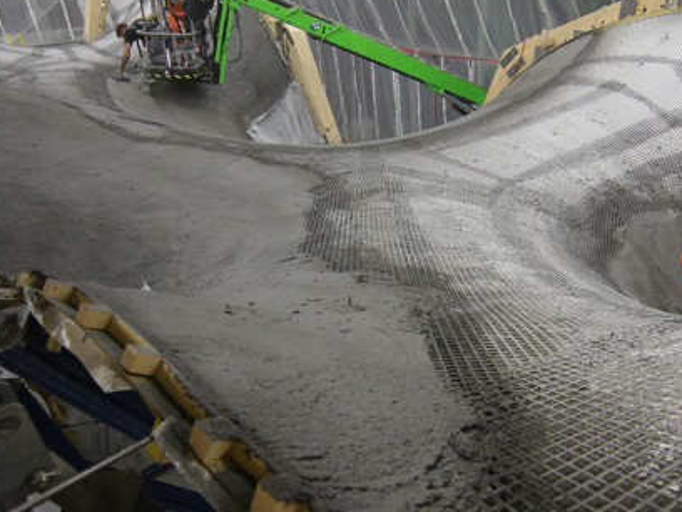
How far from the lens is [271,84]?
1141cm

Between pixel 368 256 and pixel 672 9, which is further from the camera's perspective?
pixel 672 9

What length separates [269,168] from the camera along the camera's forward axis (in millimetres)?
4804

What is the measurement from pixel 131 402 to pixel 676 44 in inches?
263

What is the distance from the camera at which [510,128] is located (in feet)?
19.3

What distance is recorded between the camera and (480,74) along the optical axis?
13196 millimetres

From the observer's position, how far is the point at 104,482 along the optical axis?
63.8 inches

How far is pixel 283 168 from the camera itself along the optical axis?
15.8ft

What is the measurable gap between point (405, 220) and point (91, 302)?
2141 millimetres

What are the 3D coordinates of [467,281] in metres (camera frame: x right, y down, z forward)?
(0.63, 0.13, 3.09)

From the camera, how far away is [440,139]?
18.9 feet

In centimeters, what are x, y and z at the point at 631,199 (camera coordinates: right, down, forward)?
(247, -48, 519)

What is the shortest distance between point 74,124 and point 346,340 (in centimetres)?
359

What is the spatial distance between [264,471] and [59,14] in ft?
73.0

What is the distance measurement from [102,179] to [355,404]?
2884 mm

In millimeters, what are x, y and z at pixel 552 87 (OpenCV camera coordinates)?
(2300, -1790, 6851)

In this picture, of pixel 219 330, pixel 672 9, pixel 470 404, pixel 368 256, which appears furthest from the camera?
pixel 672 9

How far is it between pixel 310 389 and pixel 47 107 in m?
4.27

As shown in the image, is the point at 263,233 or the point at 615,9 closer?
the point at 263,233

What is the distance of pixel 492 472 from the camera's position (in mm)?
1667

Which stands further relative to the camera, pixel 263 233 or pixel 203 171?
pixel 203 171

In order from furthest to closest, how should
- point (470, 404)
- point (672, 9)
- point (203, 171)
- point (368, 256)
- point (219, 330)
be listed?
point (672, 9), point (203, 171), point (368, 256), point (219, 330), point (470, 404)

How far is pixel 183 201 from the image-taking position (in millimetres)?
4167
